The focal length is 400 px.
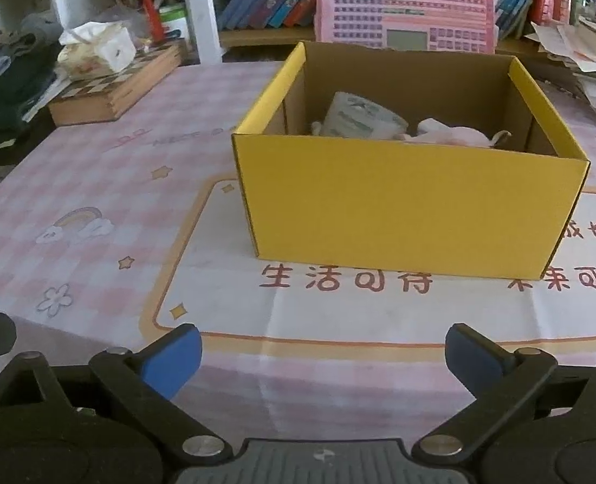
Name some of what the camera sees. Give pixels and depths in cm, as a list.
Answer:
- pale printed pack [362,118]: 37.8 cm
- white mat [388,304]: 29.7 cm
- yellow cardboard box [410,207]: 26.9 cm
- pink keyboard board [405,3]: 59.9 cm

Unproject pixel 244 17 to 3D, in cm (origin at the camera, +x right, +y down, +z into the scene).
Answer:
(-11.5, -45.9, 73.7)

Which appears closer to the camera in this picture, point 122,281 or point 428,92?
point 122,281

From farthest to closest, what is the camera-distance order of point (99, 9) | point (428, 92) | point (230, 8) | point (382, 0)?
point (99, 9), point (230, 8), point (382, 0), point (428, 92)

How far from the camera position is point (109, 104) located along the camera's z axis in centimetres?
56.2

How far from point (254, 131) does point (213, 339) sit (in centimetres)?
15.4

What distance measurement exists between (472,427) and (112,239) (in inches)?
15.17

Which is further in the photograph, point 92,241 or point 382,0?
point 382,0

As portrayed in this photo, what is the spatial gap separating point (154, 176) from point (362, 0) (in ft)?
1.546

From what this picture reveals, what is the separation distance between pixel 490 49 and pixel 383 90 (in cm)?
34.2

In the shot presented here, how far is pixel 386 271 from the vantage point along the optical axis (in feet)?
1.052

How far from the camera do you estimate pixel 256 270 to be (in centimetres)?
33.3

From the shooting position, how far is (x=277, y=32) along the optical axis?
0.726 m

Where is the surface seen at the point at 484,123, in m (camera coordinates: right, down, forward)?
(0.214, -0.136, 0.417)

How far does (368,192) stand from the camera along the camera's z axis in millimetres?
267

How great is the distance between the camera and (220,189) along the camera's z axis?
0.419 m

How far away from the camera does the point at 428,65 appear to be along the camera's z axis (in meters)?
0.391

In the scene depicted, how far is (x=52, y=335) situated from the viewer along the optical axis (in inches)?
12.01
